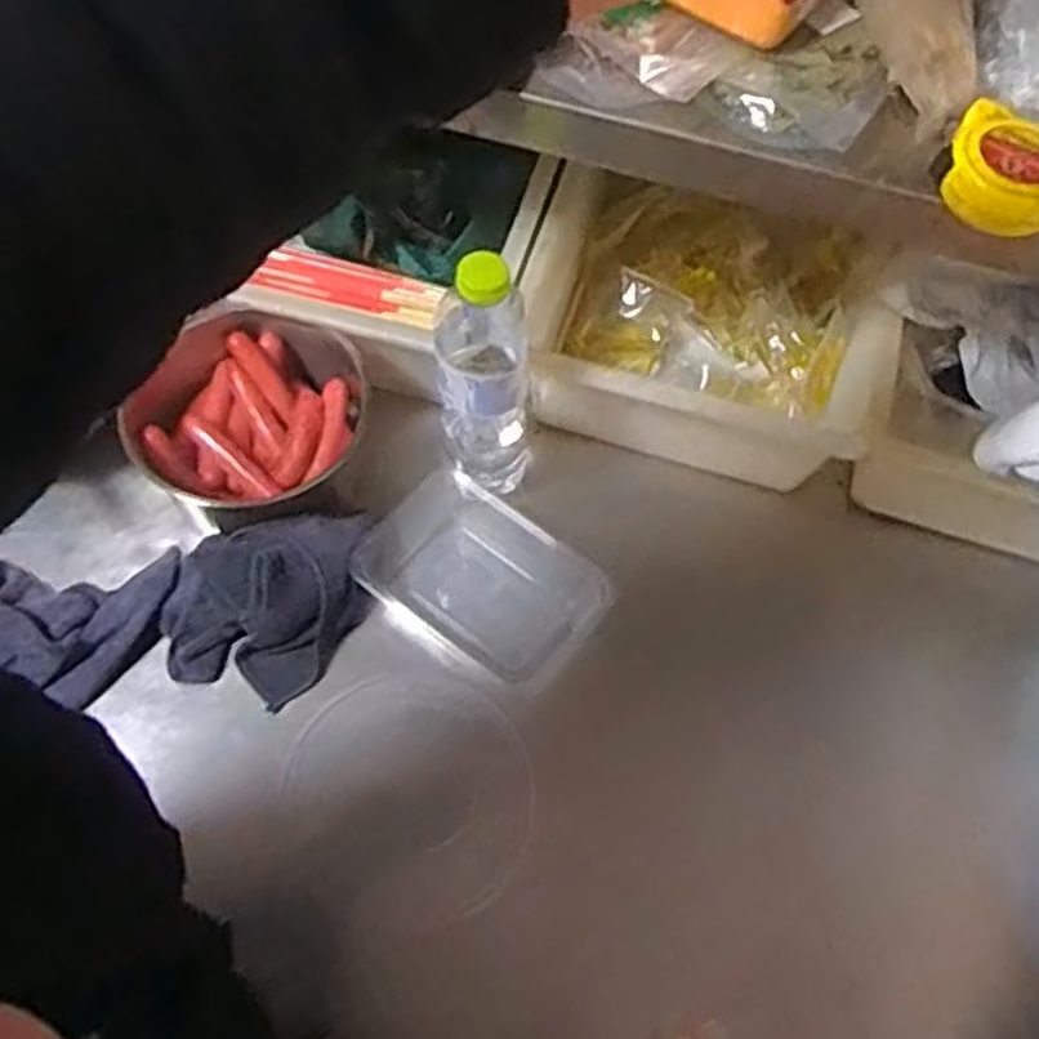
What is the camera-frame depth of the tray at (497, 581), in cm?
74.5
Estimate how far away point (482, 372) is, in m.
0.671
